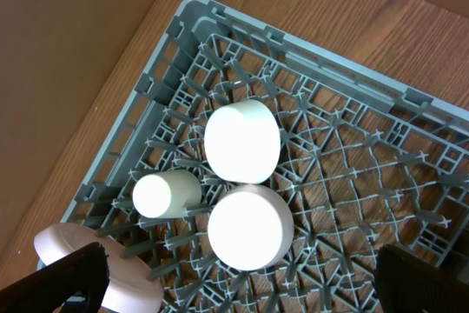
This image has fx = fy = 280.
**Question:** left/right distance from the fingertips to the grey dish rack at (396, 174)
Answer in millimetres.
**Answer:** right 216

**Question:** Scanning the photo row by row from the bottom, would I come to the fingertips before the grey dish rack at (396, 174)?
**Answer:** yes

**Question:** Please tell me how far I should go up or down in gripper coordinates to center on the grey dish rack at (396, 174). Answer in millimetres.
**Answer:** down 115

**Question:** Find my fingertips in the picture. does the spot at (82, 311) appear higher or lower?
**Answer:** lower

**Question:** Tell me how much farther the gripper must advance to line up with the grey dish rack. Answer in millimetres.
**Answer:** 275

